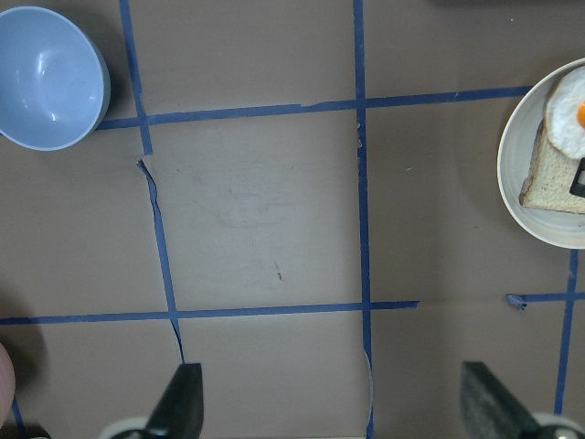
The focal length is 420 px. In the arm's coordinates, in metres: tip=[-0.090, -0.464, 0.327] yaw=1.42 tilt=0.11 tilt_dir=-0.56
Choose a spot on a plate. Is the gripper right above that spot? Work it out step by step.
Plate: pixel (559, 229)
Where the gripper would land: (320, 208)
Offset right in the image ≈ 0.262 m
Offset up in the image ≈ -0.024 m
Image right, in the arm's axes = (cos(yaw), sin(yaw)) = (cos(1.42), sin(1.42)) = (0.150, 0.989)
Image up, in the arm's axes = (-sin(yaw), cos(yaw)) = (-0.989, 0.150)
Move = offset right × image right + offset up × image up = 0.262 × (0.150, 0.989) + (-0.024) × (-0.989, 0.150) = (0.063, 0.256) m
New position = tip + move = (-0.090, -0.464) + (0.063, 0.256) = (-0.027, -0.208) m
Distance to move = √(0.063² + 0.256²) = 0.264 m
Lined up (within 0.02 m)? 0.264 ≥ 0.02, so no
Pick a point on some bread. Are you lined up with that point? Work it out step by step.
Bread: pixel (551, 174)
Where the gripper would land: (320, 208)
Offset right in the image ≈ 0.242 m
Offset up in the image ≈ 0.037 m
Image right, in the arm's axes = (cos(yaw), sin(yaw)) = (cos(1.42), sin(1.42)) = (0.150, 0.989)
Image up, in the arm's axes = (-sin(yaw), cos(yaw)) = (-0.989, 0.150)
Move = offset right × image right + offset up × image up = 0.242 × (0.150, 0.989) + 0.037 × (-0.989, 0.150) = (0.000, 0.245) m
New position = tip + move = (-0.090, -0.464) + (0.000, 0.245) = (-0.090, -0.219) m
Distance to move = √(0.000² + 0.245²) = 0.245 m
Lined up (within 0.02 m)? 0.245 ≥ 0.02, so no
